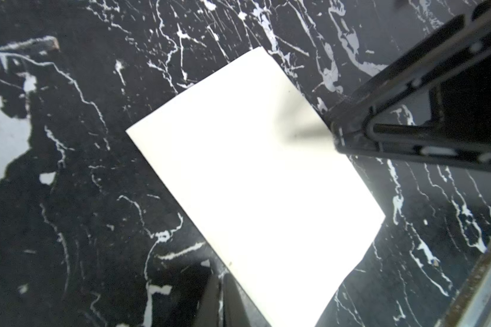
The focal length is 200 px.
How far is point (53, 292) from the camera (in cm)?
8.3
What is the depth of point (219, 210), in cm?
10.9
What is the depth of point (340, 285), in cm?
12.2
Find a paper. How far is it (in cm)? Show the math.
Position in the image: (235, 144)
Edge pixels: (193, 86), (341, 282)
Apparent size = sqrt((341 - 193)^2 + (282 - 86)^2) = 246 px
Physical size ≈ 14.4 cm
Depth = focal length * physical size / apparent size = 200 * 14.4 / 246 = 11.7 cm
